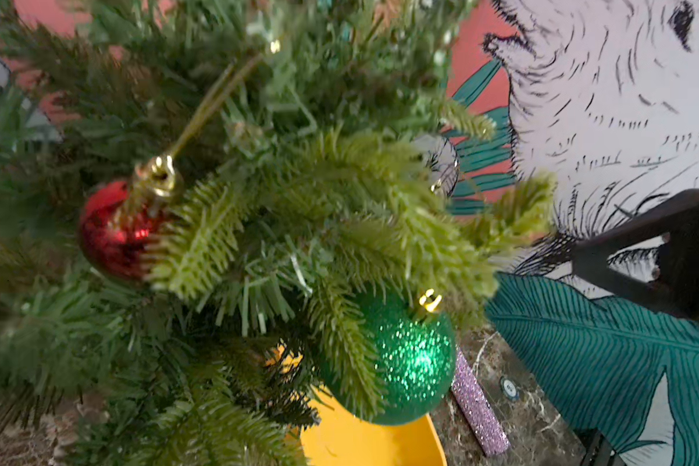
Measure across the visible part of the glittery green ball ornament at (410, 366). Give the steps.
Real size ≈ 4.5 cm
Edges: (401, 297), (417, 418)
Apparent size = √((417 - 401)² + (418 - 297)²) = 122 px
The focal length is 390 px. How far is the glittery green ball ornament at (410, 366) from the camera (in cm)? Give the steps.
Distance = focal length × real size / apparent size = 390 × 4.5 / 122 = 14.4 cm
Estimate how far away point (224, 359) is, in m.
0.207
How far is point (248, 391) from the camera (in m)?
0.205
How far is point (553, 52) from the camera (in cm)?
64.4
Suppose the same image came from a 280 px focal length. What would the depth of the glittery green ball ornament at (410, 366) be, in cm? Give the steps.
Distance = focal length × real size / apparent size = 280 × 4.5 / 122 = 10.3 cm
